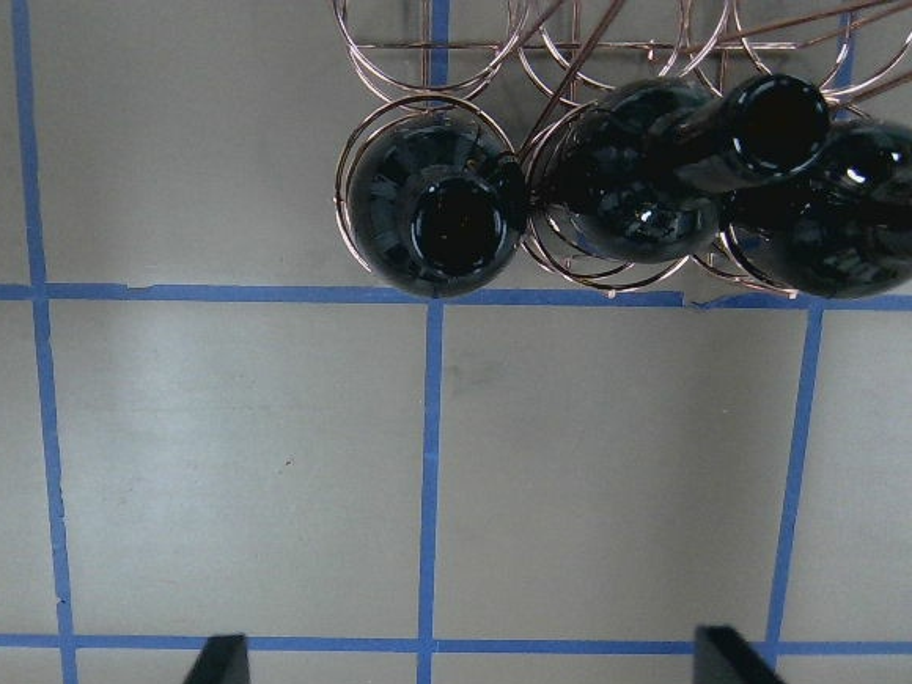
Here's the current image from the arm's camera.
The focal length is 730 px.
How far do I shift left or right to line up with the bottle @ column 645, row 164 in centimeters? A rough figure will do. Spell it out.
right seven centimetres

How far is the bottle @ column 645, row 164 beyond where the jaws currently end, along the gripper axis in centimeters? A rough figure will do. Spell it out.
eleven centimetres

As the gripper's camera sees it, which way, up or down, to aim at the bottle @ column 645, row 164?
up

